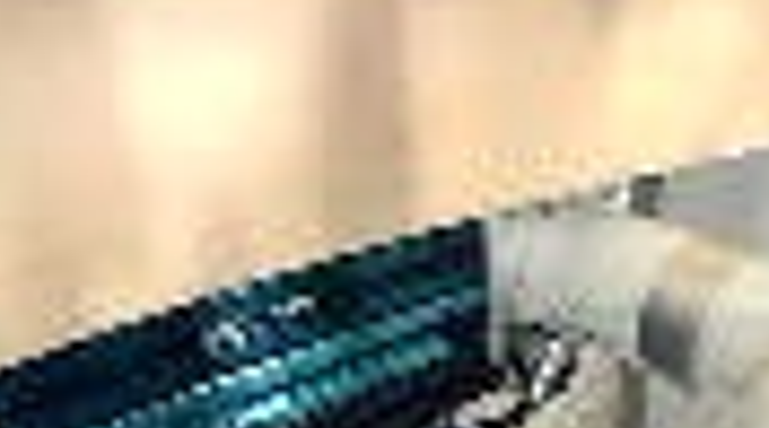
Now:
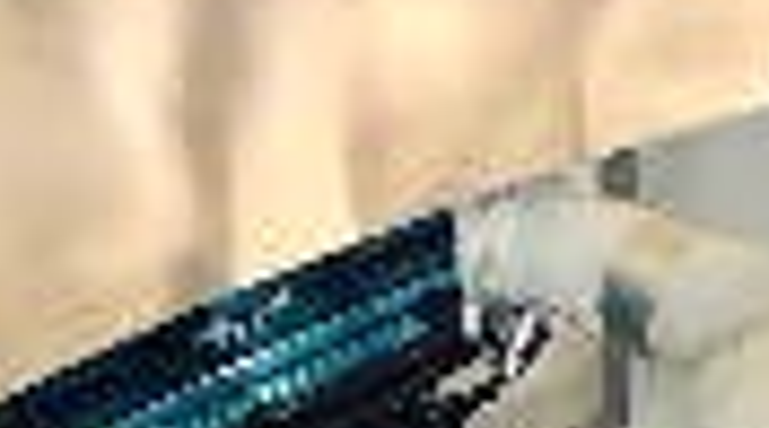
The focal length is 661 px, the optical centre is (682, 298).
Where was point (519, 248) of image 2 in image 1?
[554, 265]
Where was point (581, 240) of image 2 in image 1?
[619, 258]
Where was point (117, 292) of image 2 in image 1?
[118, 277]
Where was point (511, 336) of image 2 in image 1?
[539, 362]
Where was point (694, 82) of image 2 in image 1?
[728, 110]
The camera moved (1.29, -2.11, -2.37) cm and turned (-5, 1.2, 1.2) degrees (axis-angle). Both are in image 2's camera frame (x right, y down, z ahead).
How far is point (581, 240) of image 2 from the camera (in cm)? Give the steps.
Match in image 1: (619, 258)
Lens distortion: small
With the camera's turn undone = (619, 258) rotated by (5, -1.2, -1.2) degrees = (603, 201)
Disparity in y = 201 − 240 = -39 px
Pixels from centre = 201 − 298 = -97 px
Depth = (focal length × move down − pixels from centre × move ahead) ÷ disparity = (661 × (-2.11) − (-97) × (-2.37)) ÷ (-39) = (-1394.71 − 229.89) ÷ (-39) = -1624.6 ÷ (-39) = 41.7 cm
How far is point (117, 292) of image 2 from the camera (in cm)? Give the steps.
Match in image 1: (118, 277)
Lens distortion: too large to triangulate
Estimated depth ≈ 24.7 cm
